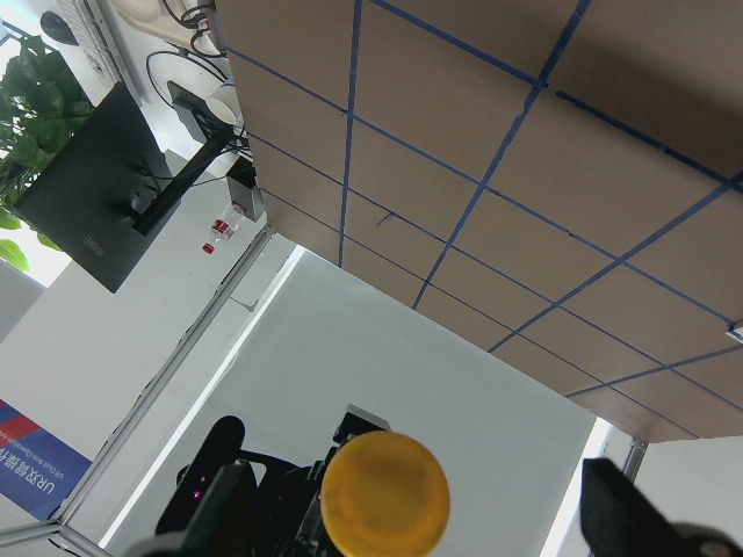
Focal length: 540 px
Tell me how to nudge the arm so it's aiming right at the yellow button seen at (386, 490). 8 mm to the left and 12 mm down
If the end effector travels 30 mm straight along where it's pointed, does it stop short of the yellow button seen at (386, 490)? no
